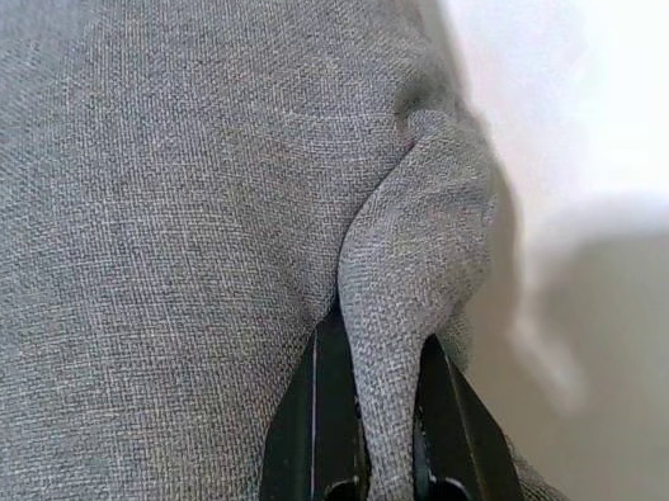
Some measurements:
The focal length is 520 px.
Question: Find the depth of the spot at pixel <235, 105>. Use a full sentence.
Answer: The spot at pixel <235, 105> has a depth from the camera of 109 mm.

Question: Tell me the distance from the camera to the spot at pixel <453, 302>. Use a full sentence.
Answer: The distance from the camera to the spot at pixel <453, 302> is 92 mm.

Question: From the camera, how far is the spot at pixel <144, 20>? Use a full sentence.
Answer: Seen from the camera, the spot at pixel <144, 20> lies at a depth of 115 mm.

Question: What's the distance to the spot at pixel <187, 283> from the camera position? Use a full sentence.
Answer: The distance from the camera to the spot at pixel <187, 283> is 91 mm.

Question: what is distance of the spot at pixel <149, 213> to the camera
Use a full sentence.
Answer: The spot at pixel <149, 213> sits 95 mm from the camera.

